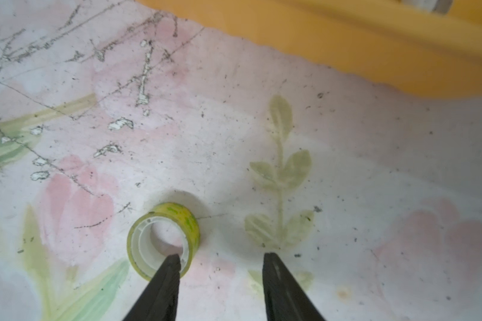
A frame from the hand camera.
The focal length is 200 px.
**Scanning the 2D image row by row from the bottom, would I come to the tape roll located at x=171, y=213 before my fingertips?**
no

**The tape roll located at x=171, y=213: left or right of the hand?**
left

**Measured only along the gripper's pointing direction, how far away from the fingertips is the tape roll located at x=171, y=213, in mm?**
around 27 mm

